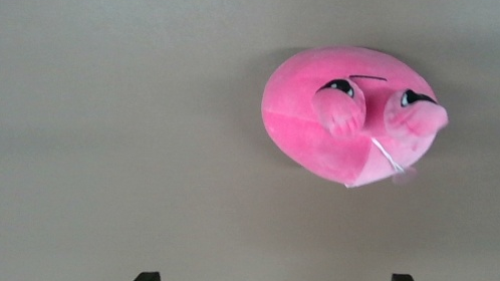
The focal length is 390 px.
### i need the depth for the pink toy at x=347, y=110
I'd say 29.8 centimetres.

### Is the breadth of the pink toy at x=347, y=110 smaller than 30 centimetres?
Yes

